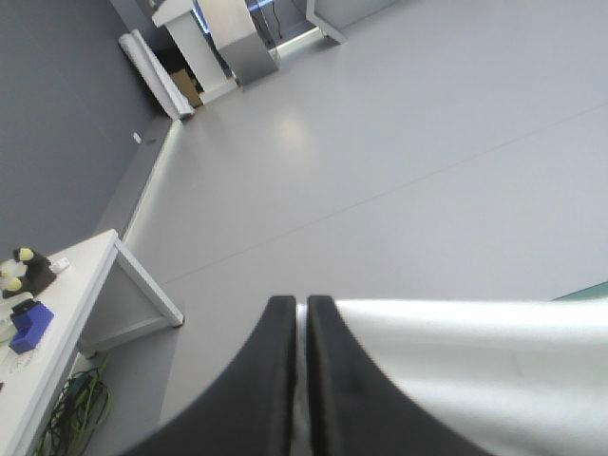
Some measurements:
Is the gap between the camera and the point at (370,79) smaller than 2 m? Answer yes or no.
no
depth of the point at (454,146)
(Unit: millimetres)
2597 mm
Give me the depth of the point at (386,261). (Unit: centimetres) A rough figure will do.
210 cm
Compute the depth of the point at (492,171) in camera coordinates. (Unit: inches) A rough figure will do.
89 in
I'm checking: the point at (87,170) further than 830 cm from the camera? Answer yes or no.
no
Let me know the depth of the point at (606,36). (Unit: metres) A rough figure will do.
2.81 m
